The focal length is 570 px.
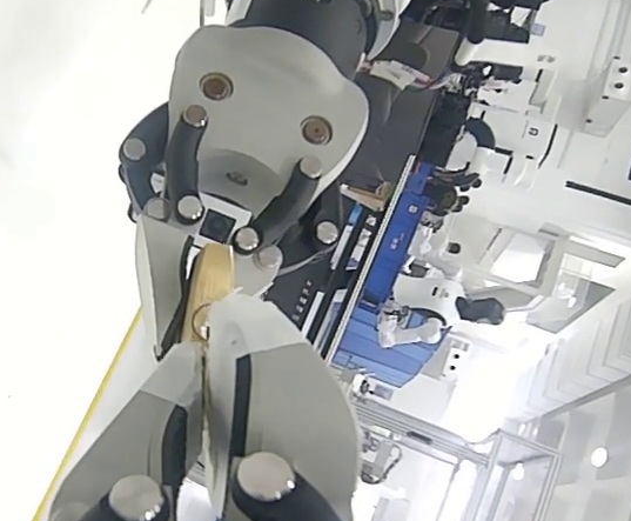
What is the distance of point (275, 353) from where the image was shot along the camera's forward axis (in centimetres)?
11.5

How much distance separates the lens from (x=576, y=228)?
20.776ft

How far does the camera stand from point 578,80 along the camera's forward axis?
21.457 ft

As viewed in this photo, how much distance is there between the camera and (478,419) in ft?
21.19

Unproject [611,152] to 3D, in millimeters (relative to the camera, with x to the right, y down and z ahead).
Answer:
(2873, -1022, 6433)

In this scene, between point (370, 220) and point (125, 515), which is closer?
point (125, 515)

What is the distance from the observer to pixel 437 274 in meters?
3.93

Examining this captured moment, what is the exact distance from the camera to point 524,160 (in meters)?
5.02

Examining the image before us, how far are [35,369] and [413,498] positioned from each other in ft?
12.36

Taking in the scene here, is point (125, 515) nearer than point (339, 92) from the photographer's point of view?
Yes

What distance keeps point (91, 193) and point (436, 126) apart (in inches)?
171.08

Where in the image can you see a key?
(202, 376)

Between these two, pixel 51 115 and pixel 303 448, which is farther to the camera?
pixel 51 115

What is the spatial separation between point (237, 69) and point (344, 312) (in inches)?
105.02

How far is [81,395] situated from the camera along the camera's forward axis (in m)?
0.55

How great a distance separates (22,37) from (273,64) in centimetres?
20.8

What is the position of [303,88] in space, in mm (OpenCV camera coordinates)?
(-4, -67, 239)

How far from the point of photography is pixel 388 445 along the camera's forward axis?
352.5cm
